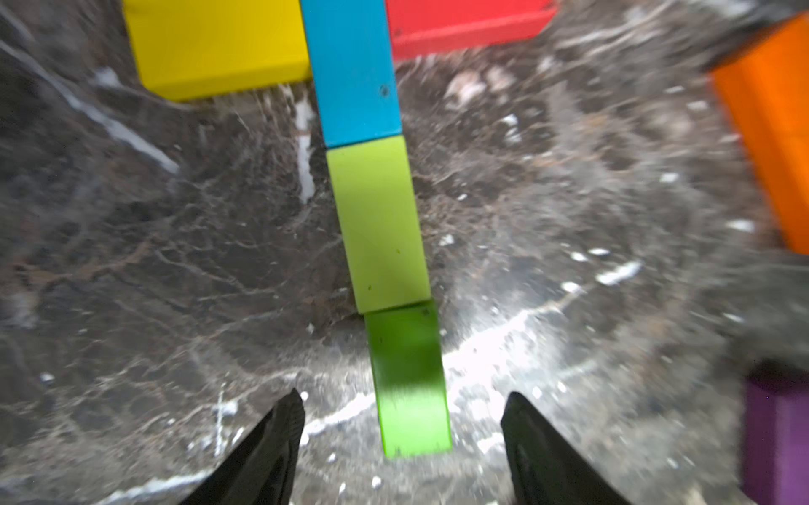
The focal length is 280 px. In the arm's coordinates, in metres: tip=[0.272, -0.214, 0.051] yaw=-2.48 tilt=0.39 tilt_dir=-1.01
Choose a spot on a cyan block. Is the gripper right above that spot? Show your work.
Cyan block: at (346, 25)
Going straight down, the gripper lands at: (395, 372)
Offset right in the image ≈ -0.017 m
Offset up in the image ≈ 0.123 m
Image right, in the arm's axes = (cos(yaw), sin(yaw)) = (cos(-2.48), sin(-2.48)) = (-0.789, -0.614)
Image up, in the arm's axes = (-sin(yaw), cos(yaw)) = (0.614, -0.789)
Move = offset right * image right + offset up * image up = -0.017 * (-0.789, -0.614) + 0.123 * (0.614, -0.789) = (0.089, -0.087) m
New position = tip + move = (0.272, -0.214) + (0.089, -0.087) = (0.361, -0.301) m
Distance to move = sqrt(0.089^2 + (-0.087)^2) = 0.124 m
Lined up (within 0.02 m)? 0.124 >= 0.02, so no
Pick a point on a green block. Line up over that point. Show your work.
Green block: at (369, 167)
Going straight down, the gripper lands at: (395, 372)
Offset right in the image ≈ -0.010 m
Offset up in the image ≈ 0.076 m
Image right, in the arm's axes = (cos(yaw), sin(yaw)) = (cos(-2.48), sin(-2.48)) = (-0.789, -0.614)
Image up, in the arm's axes = (-sin(yaw), cos(yaw)) = (0.614, -0.789)
Move = offset right * image right + offset up * image up = -0.010 * (-0.789, -0.614) + 0.076 * (0.614, -0.789) = (0.055, -0.054) m
New position = tip + move = (0.272, -0.214) + (0.055, -0.054) = (0.327, -0.268) m
Distance to move = sqrt(0.055^2 + (-0.054)^2) = 0.077 m
Already lined up (within 0.02 m)? 0.077 >= 0.02, so no
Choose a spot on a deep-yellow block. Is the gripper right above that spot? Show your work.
Deep-yellow block: at (209, 48)
Going straight down, the gripper lands at: (395, 372)
Offset right in the image ≈ -0.066 m
Offset up in the image ≈ 0.115 m
Image right, in the arm's axes = (cos(yaw), sin(yaw)) = (cos(-2.48), sin(-2.48)) = (-0.789, -0.614)
Image up, in the arm's axes = (-sin(yaw), cos(yaw)) = (0.614, -0.789)
Move = offset right * image right + offset up * image up = -0.066 * (-0.789, -0.614) + 0.115 * (0.614, -0.789) = (0.123, -0.050) m
New position = tip + move = (0.272, -0.214) + (0.123, -0.050) = (0.395, -0.264) m
Distance to move = sqrt(0.123^2 + (-0.050)^2) = 0.133 m
Lined up (within 0.02 m)? 0.133 >= 0.02, so no
